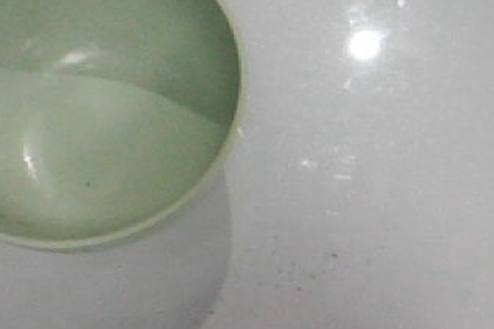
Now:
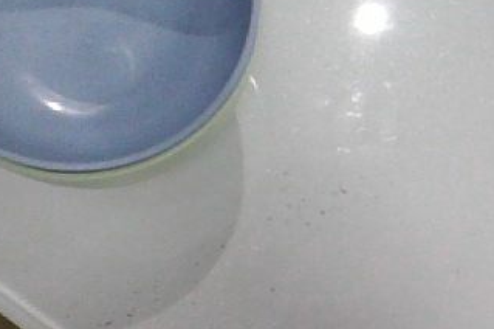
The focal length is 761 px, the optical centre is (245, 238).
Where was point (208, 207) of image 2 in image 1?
[197, 272]
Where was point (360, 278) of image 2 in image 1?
out of view
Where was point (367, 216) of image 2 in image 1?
[359, 281]
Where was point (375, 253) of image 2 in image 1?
[367, 319]
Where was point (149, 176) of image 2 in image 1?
[138, 241]
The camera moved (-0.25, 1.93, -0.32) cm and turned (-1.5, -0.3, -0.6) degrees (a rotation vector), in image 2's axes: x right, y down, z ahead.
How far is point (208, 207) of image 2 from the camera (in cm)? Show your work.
In image 1: (197, 272)
Lens distortion: small
Corrected for the turn = (197, 272) rotated by (1.5, 0.3, 0.6) degrees = (201, 252)
Disparity in y = 252 - 207 = 45 px
Pixels from centre = 252 - 238 = 14 px
Depth = (focal length * move down - pixels from centre * move ahead) / disparity = (761 * 1.93 - 14 * (-0.32)) / 45 = (1468.73 - (-4.48)) / 45 = 1473.21 / 45 = 32.7 cm
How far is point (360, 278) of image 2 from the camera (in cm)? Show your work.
In image 1: out of view, so can't triangulate
Depth by eye ~ 31.9 cm
